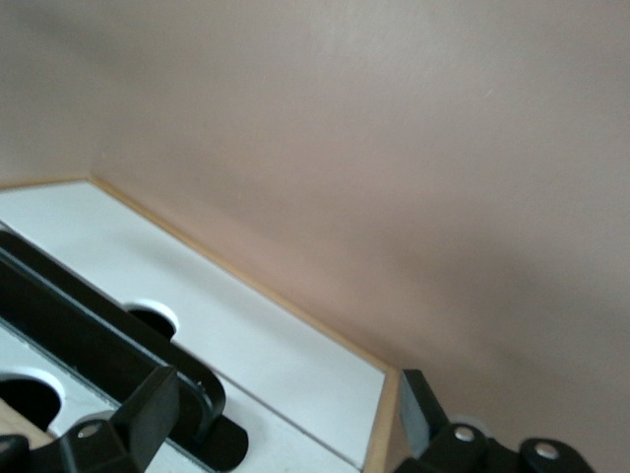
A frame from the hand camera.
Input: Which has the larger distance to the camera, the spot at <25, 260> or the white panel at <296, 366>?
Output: It's the white panel at <296, 366>.
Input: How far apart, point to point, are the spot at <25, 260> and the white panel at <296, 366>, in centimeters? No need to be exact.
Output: Roughly 17 centimeters in a straight line.
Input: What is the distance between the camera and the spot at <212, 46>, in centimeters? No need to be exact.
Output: Somewhere near 29 centimeters.
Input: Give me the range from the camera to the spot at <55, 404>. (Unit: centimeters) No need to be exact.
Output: 19 centimeters from the camera.
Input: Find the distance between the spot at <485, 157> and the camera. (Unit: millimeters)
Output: 257 millimeters.
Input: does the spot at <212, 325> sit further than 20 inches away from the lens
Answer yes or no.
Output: No.
